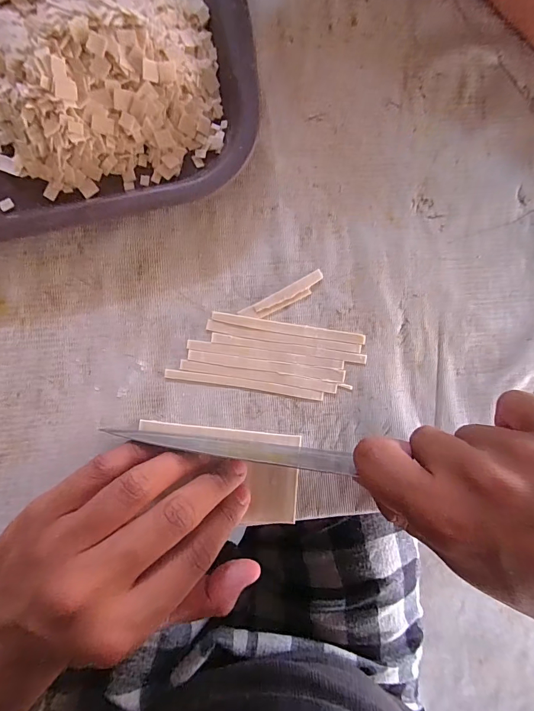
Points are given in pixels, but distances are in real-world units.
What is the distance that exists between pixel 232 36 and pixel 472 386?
0.260m

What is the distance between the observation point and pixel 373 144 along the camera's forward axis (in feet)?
0.781

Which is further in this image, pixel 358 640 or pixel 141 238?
pixel 358 640

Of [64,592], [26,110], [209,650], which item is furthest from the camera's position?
[209,650]

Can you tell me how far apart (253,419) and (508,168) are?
240 millimetres

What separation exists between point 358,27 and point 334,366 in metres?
0.223

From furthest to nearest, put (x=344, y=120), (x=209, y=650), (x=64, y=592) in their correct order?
(x=209, y=650) > (x=344, y=120) > (x=64, y=592)

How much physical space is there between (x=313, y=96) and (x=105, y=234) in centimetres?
16.1

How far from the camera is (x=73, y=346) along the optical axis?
219 mm

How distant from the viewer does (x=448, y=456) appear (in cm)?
17.5

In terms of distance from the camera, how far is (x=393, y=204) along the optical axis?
238mm

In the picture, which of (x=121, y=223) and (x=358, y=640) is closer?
(x=121, y=223)

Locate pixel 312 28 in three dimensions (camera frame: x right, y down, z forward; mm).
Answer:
(29, -212, 235)

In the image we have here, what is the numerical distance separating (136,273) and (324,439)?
155mm

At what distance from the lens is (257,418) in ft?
0.744

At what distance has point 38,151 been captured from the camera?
8.05 inches

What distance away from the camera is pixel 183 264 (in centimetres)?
22.5

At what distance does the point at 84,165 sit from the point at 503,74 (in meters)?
0.281

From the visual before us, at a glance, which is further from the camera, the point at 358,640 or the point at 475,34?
the point at 358,640

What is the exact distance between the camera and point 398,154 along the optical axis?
9.43 inches

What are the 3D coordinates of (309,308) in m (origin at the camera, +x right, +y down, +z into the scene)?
(0.027, -0.030, 0.232)

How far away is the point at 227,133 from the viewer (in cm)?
22.2

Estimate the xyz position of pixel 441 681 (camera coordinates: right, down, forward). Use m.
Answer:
(0.542, 1.015, 1.129)
